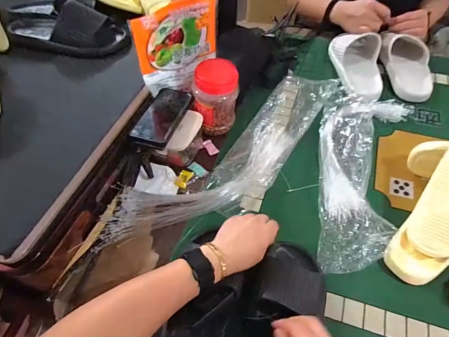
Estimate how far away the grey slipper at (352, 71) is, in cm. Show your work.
Edge pixels: (373, 32), (373, 101)
True size across the view ≈ 17.5 cm
Size in pixels = 101 − 32 = 69 px
Focal length ≈ 290 px
Distance = focal length × true size ÷ size in pixels = 290 × 17.5 ÷ 69 = 73.6 cm
